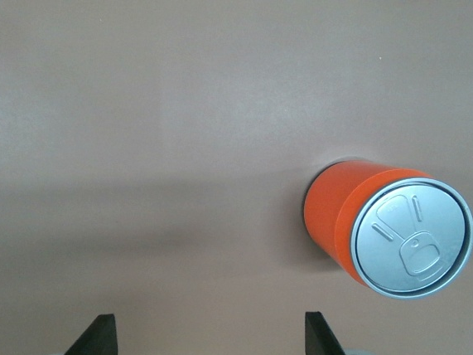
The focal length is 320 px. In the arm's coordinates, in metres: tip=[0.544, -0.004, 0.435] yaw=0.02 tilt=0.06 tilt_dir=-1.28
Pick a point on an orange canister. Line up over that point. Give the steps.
Orange canister: pixel (394, 226)
Going straight down, the gripper lands at: (220, 191)
Error right in the image ≈ 0.228 m
Error up in the image ≈ -0.021 m
Image right, in the arm's axes = (cos(yaw), sin(yaw)) = (cos(0.02), sin(0.02)) = (1.000, 0.020)
Image up, in the arm's axes = (-sin(yaw), cos(yaw)) = (-0.020, 1.000)
Move = error right · image right + error up · image up = 0.228 · (1.000, 0.020) + (-0.021) · (-0.020, 1.000) = (0.228, -0.016) m
Goal = tip + move = (0.544, -0.004) + (0.228, -0.016) = (0.772, -0.020) m
Distance to move = √(0.228² + (-0.016)²) = 0.229 m
Already lined up (within 0.02 m)? 0.229 ≥ 0.02, so no
